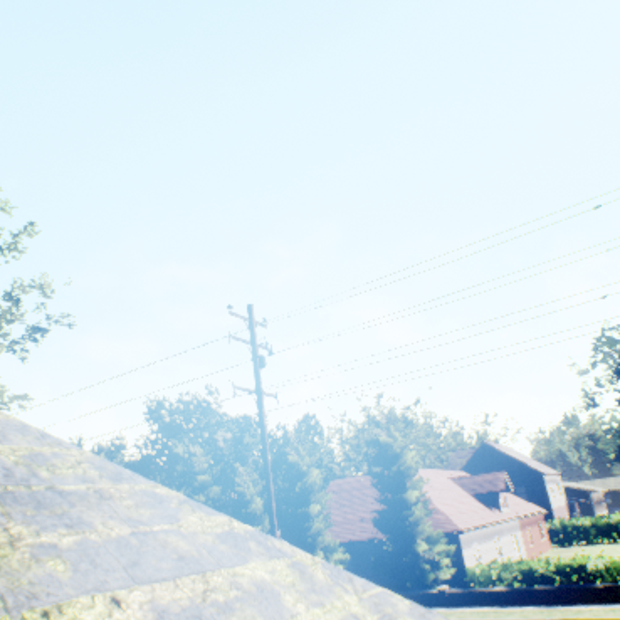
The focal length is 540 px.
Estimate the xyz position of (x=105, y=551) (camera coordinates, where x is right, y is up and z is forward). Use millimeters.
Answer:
(-820, -973, 2018)

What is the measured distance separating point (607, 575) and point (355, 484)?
17941mm

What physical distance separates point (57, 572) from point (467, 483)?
44.8 meters

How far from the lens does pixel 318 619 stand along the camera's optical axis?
2.27 metres

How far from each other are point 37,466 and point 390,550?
94.9 ft

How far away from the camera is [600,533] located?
164ft

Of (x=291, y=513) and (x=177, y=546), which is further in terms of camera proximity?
(x=291, y=513)

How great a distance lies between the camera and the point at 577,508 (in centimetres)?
6979

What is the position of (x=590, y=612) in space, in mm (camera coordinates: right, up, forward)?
(11153, -12252, 21291)

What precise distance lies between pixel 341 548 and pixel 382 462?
737 centimetres

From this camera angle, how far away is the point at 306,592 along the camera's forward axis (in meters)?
2.45

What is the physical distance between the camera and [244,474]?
36550 millimetres

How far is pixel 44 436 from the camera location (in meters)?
2.76

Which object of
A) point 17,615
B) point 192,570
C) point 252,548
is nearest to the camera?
point 17,615

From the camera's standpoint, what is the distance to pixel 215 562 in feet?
7.66

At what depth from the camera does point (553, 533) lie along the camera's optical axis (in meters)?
51.9

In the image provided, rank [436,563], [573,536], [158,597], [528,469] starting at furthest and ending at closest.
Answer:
1. [528,469]
2. [573,536]
3. [436,563]
4. [158,597]

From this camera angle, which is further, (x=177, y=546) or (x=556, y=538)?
(x=556, y=538)

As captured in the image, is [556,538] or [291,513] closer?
[291,513]

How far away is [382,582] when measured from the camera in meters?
32.0

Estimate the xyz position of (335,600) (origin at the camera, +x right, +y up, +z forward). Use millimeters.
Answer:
(115, -1419, 2499)

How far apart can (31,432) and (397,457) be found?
29.8 meters

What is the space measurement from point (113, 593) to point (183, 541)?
1.92 ft
